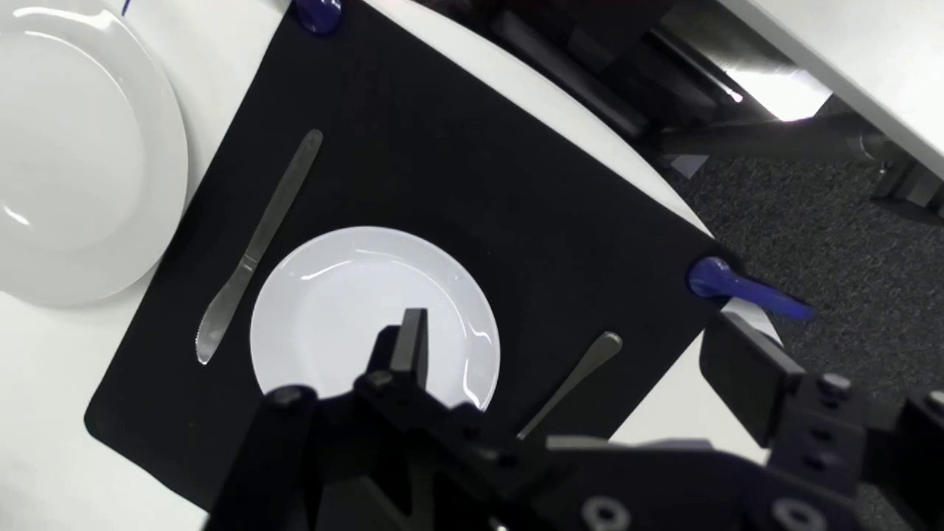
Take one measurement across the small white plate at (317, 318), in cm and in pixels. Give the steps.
True size ≈ 18.2 cm
Edge pixels: (254, 305), (496, 323)
Apparent size = √((496 − 254)² + (323 − 305)²) = 243 px
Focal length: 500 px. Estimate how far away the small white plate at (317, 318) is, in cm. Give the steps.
Depth = focal length × true size / apparent size = 500 × 18.2 / 243 = 37.4 cm
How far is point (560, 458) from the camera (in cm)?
8.5
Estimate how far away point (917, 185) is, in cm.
36.0
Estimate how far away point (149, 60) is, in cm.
35.4
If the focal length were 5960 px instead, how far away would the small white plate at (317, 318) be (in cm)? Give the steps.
Depth = focal length × true size / apparent size = 5960 × 18.2 / 243 = 446.4 cm
